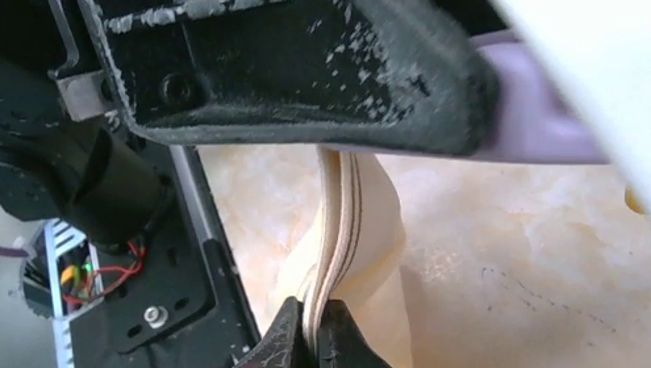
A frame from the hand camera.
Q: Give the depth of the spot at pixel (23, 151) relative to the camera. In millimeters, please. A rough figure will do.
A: The depth is 283 millimeters.
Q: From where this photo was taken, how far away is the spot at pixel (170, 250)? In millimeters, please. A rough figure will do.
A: The depth is 368 millimeters.
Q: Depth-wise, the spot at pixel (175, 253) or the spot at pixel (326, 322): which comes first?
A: I'd say the spot at pixel (326, 322).
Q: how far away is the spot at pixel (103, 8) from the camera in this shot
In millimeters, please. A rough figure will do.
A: Depth: 112 millimeters.
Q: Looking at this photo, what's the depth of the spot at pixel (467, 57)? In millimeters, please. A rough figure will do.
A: About 70 millimeters from the camera.
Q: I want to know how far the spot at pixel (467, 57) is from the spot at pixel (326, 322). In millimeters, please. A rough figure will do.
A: 70 millimeters or so.
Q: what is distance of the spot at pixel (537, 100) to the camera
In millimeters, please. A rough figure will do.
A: Roughly 69 millimeters from the viewpoint.
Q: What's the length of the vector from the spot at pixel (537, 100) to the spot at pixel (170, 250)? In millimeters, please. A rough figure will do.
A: Estimated: 328 millimeters.
